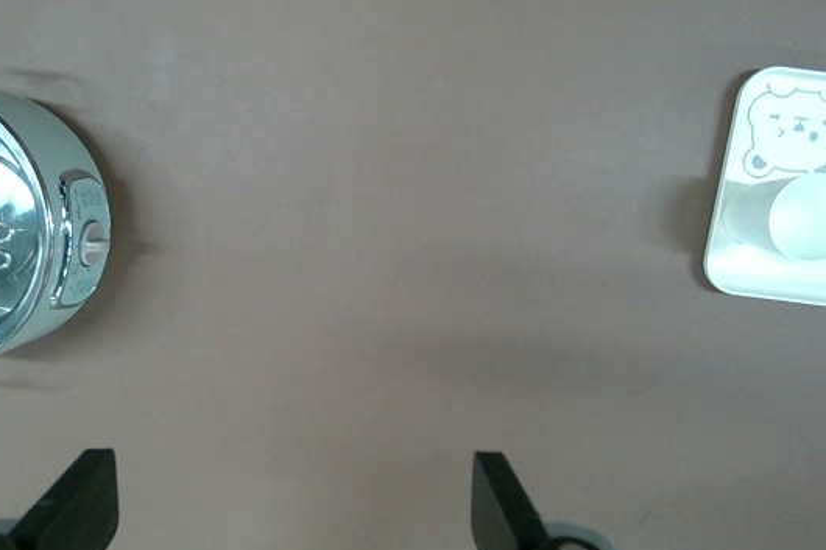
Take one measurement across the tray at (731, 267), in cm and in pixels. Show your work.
Real size ≈ 22.1 cm
Opposite edges: (764, 69), (764, 298)
Size in pixels = 298 - 69 = 229 px
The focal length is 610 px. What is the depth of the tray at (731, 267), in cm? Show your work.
Depth = focal length * real size / size in pixels = 610 * 22.1 / 229 = 58.9 cm
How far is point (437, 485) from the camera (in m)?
0.635
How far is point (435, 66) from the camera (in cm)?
58.6
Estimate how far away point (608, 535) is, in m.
0.637
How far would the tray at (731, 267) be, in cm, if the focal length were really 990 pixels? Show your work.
Depth = focal length * real size / size in pixels = 990 * 22.1 / 229 = 95.5 cm
